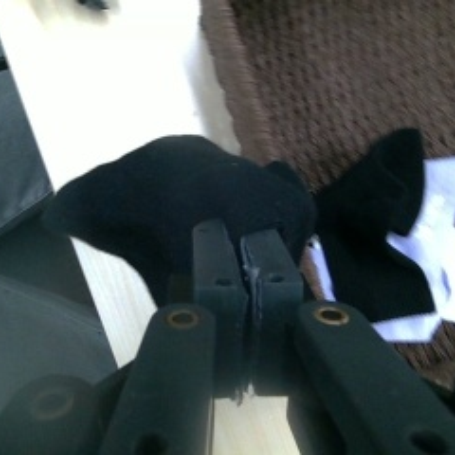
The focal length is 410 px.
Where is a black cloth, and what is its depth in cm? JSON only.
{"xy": [370, 203], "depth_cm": 33.1}
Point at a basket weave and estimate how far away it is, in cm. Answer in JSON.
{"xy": [344, 71], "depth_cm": 37.5}
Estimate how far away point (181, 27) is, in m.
0.386
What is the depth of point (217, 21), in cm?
29.4
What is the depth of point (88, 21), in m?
0.392
